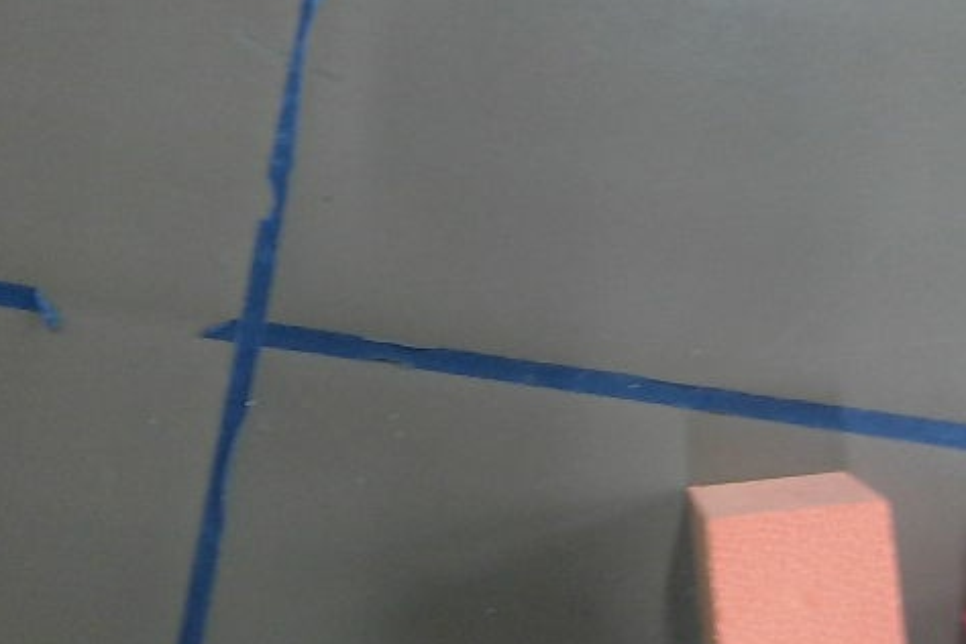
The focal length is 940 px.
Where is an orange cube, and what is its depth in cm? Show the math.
Position in the image: (797, 579)
Edge pixels: (702, 598), (897, 577)
Size in the image = √((897 - 702)² + (598 - 577)²) = 196 px
True size ≈ 6.3 cm
Distance from the camera = focal length × true size / size in the image = 940 × 6.3 / 196 = 30.2 cm
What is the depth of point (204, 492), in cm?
37.1
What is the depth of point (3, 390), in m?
0.377
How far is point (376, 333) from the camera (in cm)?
37.5
